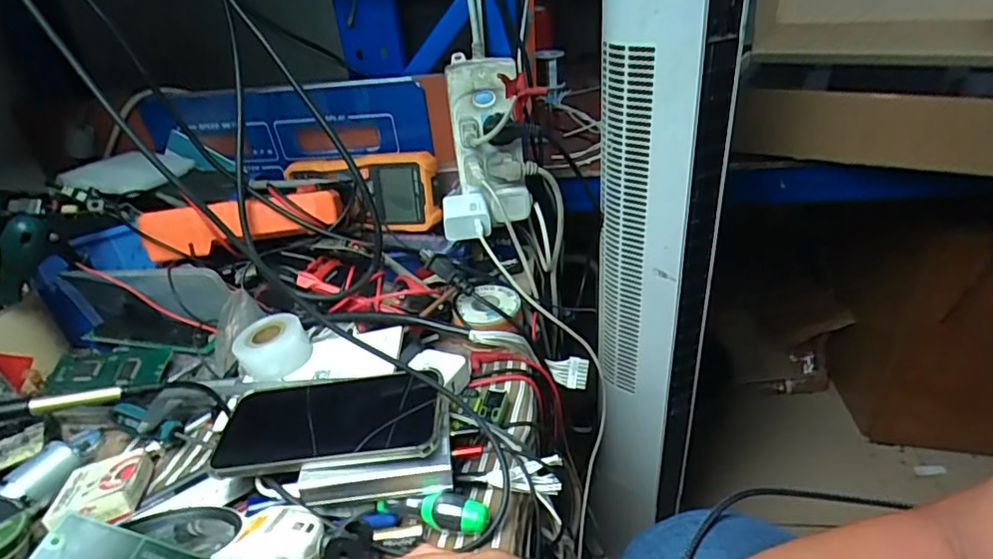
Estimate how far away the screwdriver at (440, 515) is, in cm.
39.4
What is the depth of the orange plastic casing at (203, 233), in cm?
54.3
